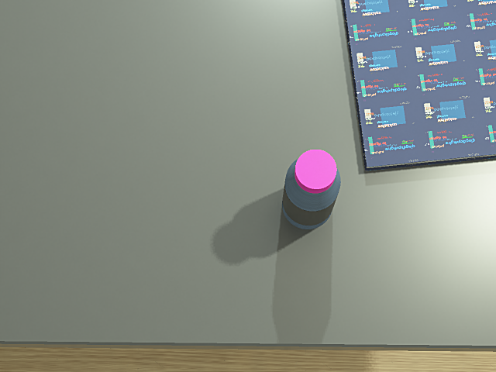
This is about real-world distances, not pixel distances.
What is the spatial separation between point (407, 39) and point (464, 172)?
123 millimetres

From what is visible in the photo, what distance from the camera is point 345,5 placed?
0.92 m

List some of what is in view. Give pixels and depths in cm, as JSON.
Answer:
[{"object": "bottle", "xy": [311, 189], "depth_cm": 78.3}]

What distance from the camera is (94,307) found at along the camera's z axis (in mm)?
871

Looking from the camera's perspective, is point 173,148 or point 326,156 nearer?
point 326,156

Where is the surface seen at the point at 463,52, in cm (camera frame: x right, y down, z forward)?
(18.2, -11.3, 91.2)

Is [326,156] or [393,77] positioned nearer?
[326,156]

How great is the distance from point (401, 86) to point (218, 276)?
22.1cm

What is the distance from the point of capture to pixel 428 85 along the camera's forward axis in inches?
35.61

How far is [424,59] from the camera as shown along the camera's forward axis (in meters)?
0.91

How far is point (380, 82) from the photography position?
90.5cm

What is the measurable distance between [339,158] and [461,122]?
106 millimetres

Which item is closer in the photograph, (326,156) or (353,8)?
(326,156)

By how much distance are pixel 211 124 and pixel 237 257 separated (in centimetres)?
11.6

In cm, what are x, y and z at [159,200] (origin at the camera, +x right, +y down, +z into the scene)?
(-7.3, 1.2, 89.3)

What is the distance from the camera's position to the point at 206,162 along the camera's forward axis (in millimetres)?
901

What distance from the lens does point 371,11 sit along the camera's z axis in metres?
0.92

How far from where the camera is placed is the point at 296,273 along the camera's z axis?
878 mm
